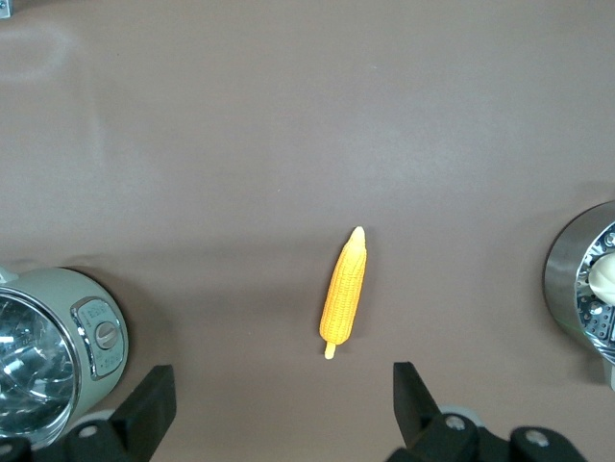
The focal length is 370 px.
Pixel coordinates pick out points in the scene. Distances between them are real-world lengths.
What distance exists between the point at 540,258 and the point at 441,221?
159mm

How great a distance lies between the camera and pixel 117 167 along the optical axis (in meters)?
0.612

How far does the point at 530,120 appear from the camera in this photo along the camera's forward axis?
1.778ft

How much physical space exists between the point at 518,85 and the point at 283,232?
16.20 inches

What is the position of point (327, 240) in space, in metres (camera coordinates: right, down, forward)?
(0.027, 0.012, 0.592)

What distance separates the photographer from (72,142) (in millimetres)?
615

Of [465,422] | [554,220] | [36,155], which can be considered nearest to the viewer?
[465,422]

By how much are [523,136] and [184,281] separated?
0.576 metres

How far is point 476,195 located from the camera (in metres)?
0.562

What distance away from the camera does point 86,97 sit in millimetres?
604

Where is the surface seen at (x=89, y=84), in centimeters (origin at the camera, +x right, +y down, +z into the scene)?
(-35.9, -24.2, 60.1)

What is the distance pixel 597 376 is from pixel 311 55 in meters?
0.664

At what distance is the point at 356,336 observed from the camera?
23.81 inches

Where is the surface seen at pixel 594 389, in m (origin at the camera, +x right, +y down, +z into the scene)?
(0.445, 0.245, 0.576)

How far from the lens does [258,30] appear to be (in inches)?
22.26

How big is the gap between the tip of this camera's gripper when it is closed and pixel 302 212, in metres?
0.437

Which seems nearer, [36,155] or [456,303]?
[456,303]

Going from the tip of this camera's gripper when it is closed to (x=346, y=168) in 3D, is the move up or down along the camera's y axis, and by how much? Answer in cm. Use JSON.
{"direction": "up", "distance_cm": 15.8}

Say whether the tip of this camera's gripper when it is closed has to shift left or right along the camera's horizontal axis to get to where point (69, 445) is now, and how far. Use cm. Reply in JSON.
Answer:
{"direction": "left", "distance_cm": 5.3}

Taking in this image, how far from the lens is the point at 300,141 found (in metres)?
0.578

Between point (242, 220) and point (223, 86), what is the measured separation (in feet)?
0.699

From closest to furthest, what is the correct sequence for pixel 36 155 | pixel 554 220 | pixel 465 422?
1. pixel 465 422
2. pixel 554 220
3. pixel 36 155

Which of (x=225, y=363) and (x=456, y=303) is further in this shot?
(x=225, y=363)

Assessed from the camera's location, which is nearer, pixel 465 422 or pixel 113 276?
pixel 465 422

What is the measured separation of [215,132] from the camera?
1.934 feet

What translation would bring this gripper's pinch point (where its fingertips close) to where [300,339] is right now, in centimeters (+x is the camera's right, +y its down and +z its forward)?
(-0.5, 11.6, 45.1)

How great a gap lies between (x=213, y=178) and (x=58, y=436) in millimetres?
438
